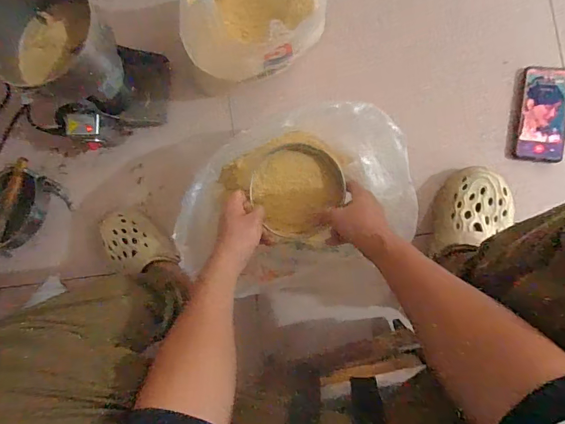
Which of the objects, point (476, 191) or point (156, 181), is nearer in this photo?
point (476, 191)

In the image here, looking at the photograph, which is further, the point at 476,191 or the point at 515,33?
the point at 515,33

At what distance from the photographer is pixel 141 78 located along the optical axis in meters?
0.74

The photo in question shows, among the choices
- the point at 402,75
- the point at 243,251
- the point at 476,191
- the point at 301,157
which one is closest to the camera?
the point at 243,251

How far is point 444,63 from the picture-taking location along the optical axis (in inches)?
33.98

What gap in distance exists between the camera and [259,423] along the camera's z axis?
0.39 m

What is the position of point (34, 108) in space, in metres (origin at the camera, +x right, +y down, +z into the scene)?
(-0.501, -0.208, 0.726)

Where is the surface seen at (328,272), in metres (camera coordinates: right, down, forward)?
(0.079, 0.109, 0.712)

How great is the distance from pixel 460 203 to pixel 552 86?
273 mm

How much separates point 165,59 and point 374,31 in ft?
1.56

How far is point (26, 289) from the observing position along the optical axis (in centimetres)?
71.4

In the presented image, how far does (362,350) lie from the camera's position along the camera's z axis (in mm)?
603

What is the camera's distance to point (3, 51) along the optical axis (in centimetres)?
52.6

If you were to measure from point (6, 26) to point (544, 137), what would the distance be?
88.9 centimetres

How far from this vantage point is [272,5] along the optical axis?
0.68 m

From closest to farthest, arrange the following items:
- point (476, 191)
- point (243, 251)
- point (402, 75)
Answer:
point (243, 251) < point (476, 191) < point (402, 75)

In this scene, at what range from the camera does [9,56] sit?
0.54 metres

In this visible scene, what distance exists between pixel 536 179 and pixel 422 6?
42.0 centimetres

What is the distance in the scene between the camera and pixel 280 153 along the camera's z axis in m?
0.60

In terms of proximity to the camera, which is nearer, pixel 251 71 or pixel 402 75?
pixel 251 71

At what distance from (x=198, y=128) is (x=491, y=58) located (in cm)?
60.2

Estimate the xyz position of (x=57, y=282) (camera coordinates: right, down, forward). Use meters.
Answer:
(-0.466, 0.146, 0.748)

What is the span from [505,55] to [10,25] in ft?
2.84
